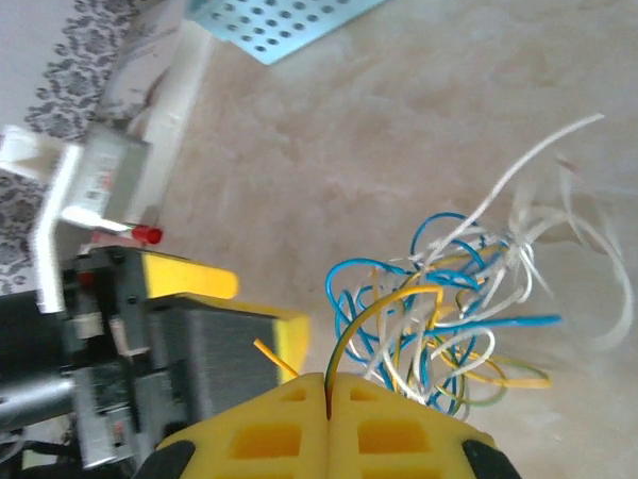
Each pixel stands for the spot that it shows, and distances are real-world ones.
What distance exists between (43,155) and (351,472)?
0.615 ft

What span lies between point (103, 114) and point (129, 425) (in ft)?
1.558

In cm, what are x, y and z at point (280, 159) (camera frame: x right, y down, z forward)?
(-3.2, -6.6, 34.2)

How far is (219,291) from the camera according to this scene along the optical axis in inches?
10.92

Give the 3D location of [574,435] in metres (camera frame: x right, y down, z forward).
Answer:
(0.106, 0.081, 0.171)

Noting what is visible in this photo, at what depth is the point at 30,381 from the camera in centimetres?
16.0

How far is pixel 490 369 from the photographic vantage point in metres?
0.198

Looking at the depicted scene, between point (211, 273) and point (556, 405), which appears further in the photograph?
point (211, 273)

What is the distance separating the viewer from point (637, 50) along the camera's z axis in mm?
195

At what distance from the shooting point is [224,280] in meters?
0.279

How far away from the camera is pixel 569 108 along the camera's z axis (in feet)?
0.681

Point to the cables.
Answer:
(467, 310)

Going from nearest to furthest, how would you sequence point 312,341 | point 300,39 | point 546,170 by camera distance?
point 546,170, point 312,341, point 300,39

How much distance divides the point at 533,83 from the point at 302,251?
17.5 centimetres

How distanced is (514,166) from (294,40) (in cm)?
22.4

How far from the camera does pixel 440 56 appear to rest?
0.877ft

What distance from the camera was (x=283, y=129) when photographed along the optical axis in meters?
0.350

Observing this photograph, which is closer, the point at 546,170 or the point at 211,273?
the point at 546,170
